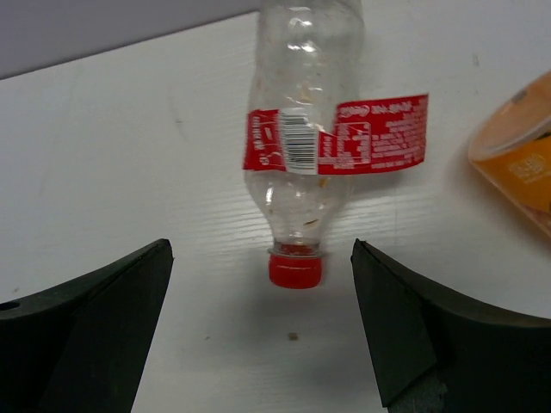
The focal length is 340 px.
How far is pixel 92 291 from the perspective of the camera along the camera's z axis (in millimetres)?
88

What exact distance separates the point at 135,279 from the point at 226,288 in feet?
0.36

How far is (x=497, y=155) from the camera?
0.475ft

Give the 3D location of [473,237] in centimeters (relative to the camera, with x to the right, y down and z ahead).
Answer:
(11.4, 1.5, 19.2)

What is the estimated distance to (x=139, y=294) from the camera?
0.12 m

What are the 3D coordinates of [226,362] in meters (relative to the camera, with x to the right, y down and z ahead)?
(-0.031, 0.096, 0.213)

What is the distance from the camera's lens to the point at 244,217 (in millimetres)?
219

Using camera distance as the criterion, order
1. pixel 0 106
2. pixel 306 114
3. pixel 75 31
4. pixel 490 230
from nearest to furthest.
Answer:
pixel 306 114 → pixel 490 230 → pixel 75 31 → pixel 0 106

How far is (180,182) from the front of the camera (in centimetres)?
22.9

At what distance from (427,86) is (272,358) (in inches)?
7.57

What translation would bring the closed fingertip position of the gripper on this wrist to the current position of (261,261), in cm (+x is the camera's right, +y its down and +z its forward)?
(-0.3, 1.5, 6.5)

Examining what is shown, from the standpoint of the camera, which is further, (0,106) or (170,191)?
(0,106)

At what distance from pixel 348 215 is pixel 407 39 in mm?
117

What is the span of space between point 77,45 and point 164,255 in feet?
0.63

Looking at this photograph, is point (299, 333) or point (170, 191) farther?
point (170, 191)

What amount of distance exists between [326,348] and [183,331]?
93 millimetres

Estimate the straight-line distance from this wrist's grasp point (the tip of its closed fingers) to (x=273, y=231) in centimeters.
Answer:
4.1

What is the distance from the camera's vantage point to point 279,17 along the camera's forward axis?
0.542 feet

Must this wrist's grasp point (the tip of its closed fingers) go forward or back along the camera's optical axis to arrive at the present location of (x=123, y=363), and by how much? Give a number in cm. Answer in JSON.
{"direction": "back", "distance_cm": 4.6}

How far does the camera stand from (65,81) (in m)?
0.25

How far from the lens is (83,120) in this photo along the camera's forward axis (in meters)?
0.25

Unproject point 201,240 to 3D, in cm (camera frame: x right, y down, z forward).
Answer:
(-4.9, 1.9, 22.3)

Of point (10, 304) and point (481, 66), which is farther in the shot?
point (481, 66)

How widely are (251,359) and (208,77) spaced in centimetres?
18.9

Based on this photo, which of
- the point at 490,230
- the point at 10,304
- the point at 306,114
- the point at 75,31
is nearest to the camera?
the point at 10,304

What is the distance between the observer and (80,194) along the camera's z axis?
243 mm

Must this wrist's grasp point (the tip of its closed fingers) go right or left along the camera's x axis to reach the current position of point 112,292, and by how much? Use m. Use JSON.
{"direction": "left", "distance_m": 0.041}
